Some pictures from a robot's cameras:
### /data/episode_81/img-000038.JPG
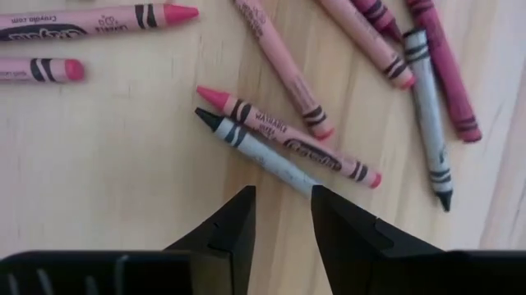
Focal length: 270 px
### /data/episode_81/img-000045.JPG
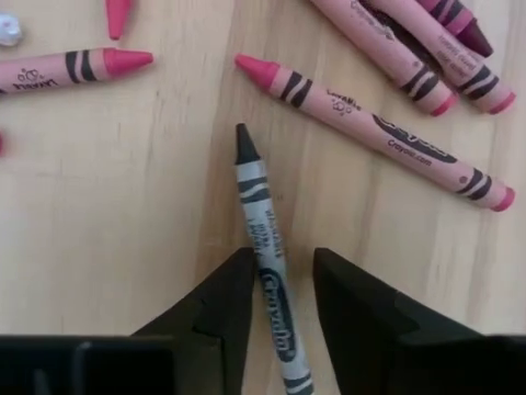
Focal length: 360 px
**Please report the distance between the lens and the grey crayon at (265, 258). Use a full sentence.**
The distance between the camera and the grey crayon at (265, 258) comes out to 3.9 inches.

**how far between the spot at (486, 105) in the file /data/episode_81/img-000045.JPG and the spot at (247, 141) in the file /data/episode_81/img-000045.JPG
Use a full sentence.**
A string stretched from the spot at (486, 105) in the file /data/episode_81/img-000045.JPG to the spot at (247, 141) in the file /data/episode_81/img-000045.JPG would measure 2.7 inches.

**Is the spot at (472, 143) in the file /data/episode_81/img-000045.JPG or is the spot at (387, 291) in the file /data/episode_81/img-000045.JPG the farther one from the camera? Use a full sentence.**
Between the spot at (472, 143) in the file /data/episode_81/img-000045.JPG and the spot at (387, 291) in the file /data/episode_81/img-000045.JPG, the one lying at greater depth is the spot at (472, 143) in the file /data/episode_81/img-000045.JPG.

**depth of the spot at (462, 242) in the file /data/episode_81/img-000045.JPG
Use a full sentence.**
From the lens, the spot at (462, 242) in the file /data/episode_81/img-000045.JPG is about 4.2 inches away.

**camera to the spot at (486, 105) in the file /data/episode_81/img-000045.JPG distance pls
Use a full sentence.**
The camera is separated from the spot at (486, 105) in the file /data/episode_81/img-000045.JPG by 4.0 inches.

